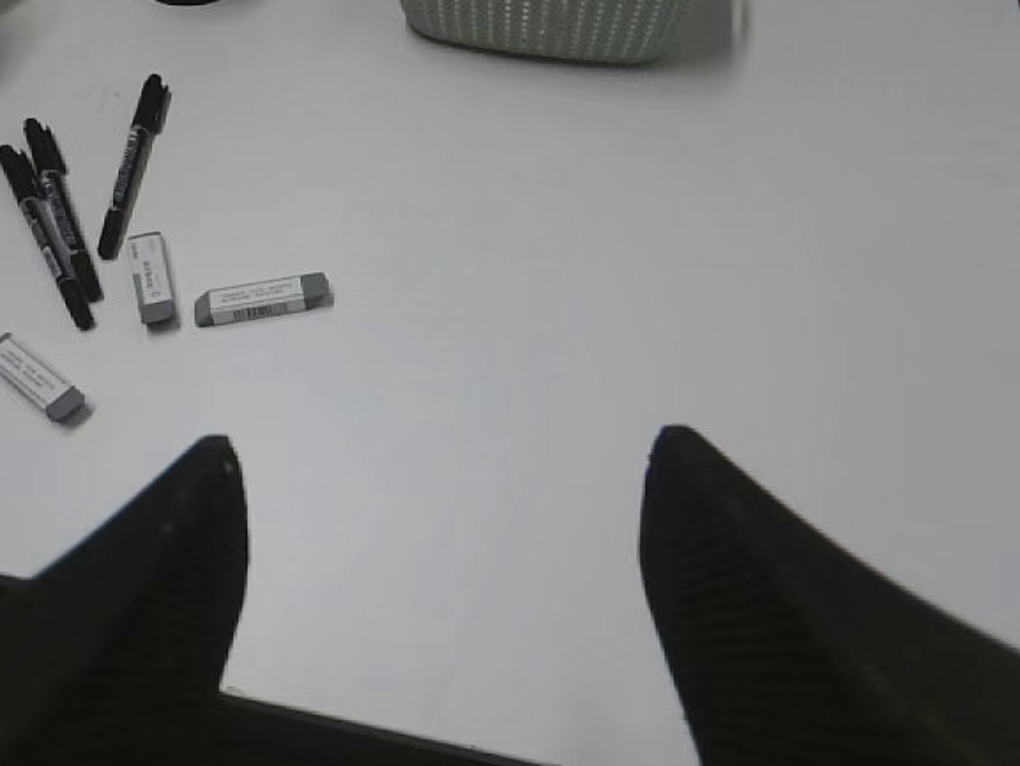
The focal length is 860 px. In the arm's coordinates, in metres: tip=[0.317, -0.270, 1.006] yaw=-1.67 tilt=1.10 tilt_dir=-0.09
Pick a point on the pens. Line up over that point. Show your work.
Pens: pixel (128, 168)
Spot straight below the gripper: below the picture
Offset right in the picture ~ -0.167 m
Offset up in the picture ~ 0.297 m
Picture right, in the arm's axes = (cos(yaw), sin(yaw)) = (cos(-1.67), sin(-1.67)) = (-0.099, -0.995)
Picture up, in the arm's axes = (-sin(yaw), cos(yaw)) = (0.995, -0.099)
Move = offset right * picture right + offset up * picture up = -0.167 * (-0.099, -0.995) + 0.297 * (0.995, -0.099) = (0.312, 0.137) m
New position = tip + move = (0.317, -0.270) + (0.312, 0.137) = (0.629, -0.133) m
Distance to move = sqrt(0.312**2 + 0.137**2) = 0.341 m
Lined up before moving (within 0.02 m)? 0.341 >= 0.02, so no
